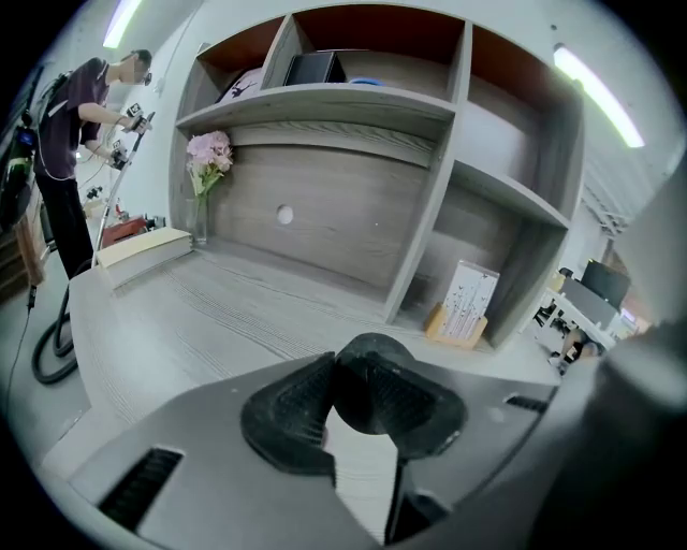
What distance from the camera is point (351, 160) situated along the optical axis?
0.300 m

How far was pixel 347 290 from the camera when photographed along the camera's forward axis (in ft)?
1.121

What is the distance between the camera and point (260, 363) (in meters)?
0.160

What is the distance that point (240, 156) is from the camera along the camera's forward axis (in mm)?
343

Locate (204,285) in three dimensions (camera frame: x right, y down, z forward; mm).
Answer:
(-258, 21, 244)

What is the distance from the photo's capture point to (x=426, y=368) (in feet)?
0.248

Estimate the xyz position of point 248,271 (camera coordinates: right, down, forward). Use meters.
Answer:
(-0.209, -0.006, 0.322)

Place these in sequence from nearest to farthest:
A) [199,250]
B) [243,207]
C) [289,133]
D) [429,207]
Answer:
[429,207], [289,133], [199,250], [243,207]

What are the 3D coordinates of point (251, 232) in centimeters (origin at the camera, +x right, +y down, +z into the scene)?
(-27.1, -12.0, 42.7)

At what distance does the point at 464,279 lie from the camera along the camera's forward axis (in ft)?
0.773

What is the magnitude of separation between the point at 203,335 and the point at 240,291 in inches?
4.23

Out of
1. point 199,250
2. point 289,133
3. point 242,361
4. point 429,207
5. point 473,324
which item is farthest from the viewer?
point 199,250

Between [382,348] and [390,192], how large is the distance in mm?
299

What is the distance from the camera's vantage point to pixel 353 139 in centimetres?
26.6

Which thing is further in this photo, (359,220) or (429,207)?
(359,220)

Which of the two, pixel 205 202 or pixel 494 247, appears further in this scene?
pixel 205 202

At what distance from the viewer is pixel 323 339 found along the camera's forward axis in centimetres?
21.4

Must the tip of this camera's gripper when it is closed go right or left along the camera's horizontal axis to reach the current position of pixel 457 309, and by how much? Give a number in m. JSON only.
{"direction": "right", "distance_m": 0.187}

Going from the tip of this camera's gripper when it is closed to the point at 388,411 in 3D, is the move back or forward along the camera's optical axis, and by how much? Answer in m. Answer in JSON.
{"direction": "back", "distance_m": 0.034}

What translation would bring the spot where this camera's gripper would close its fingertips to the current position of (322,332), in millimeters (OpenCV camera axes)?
(-40, 32, 116)

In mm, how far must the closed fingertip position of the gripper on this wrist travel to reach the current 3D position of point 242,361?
142

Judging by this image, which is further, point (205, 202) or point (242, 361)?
point (205, 202)

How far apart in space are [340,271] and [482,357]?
1.167 feet

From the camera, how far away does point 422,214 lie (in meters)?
0.230

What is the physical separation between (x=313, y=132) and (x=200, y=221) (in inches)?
15.09

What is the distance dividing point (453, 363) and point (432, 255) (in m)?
0.222

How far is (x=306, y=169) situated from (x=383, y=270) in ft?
0.966
